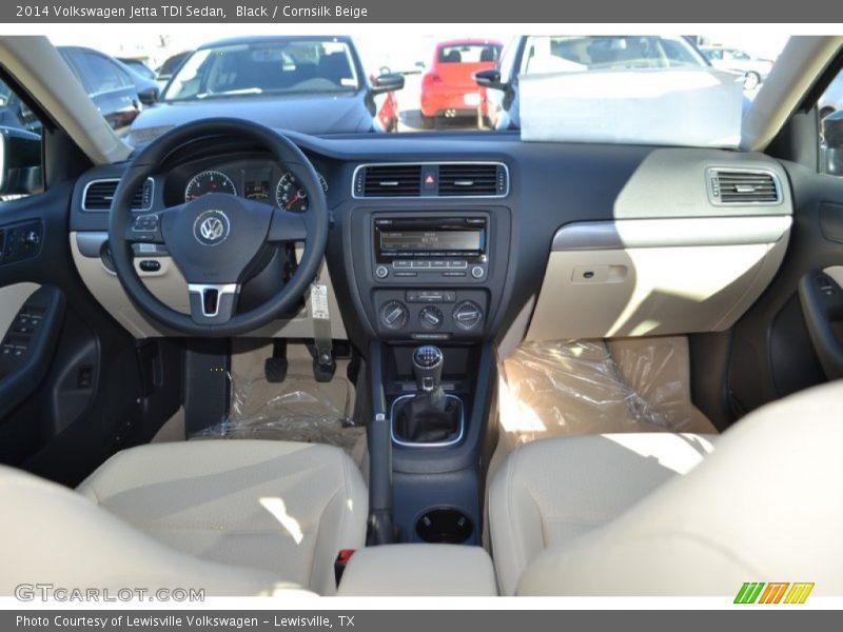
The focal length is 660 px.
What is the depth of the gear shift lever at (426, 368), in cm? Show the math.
Edge pixels: (428, 344), (428, 393)
Physical size ≈ 15.1 cm
Size in pixels = 393 − 344 = 49 px
Distance = focal length × physical size / size in pixels = 660 × 15.1 / 49 = 203.4 cm
